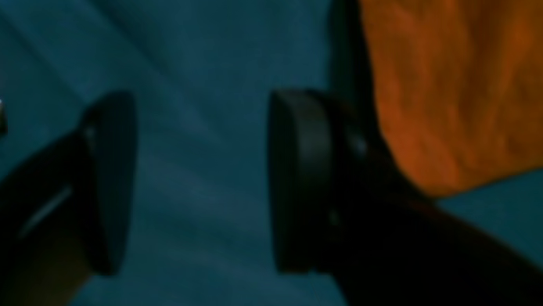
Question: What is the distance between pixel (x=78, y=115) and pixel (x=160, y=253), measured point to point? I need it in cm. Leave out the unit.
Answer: 7.5

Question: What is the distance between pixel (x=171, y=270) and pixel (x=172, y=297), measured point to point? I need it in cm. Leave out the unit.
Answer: 1.4

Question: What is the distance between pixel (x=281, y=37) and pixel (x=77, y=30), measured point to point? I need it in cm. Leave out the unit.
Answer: 9.3

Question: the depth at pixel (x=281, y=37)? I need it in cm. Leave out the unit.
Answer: 18.8

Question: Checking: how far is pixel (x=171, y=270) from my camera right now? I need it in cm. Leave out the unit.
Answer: 19.5

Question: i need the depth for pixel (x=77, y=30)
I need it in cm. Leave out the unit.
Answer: 18.6

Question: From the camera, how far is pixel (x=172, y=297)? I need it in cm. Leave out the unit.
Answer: 19.7

